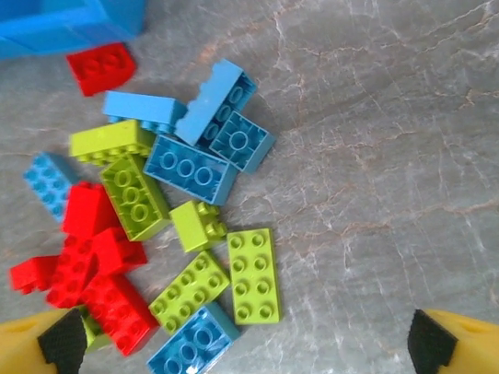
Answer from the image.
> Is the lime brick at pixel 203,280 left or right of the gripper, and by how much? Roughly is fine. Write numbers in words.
Left: three centimetres
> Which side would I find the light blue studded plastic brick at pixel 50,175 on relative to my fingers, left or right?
Left
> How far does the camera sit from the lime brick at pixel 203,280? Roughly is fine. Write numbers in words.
Twenty-six centimetres
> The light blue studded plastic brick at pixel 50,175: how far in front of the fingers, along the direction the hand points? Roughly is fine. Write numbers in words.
Twenty-two centimetres
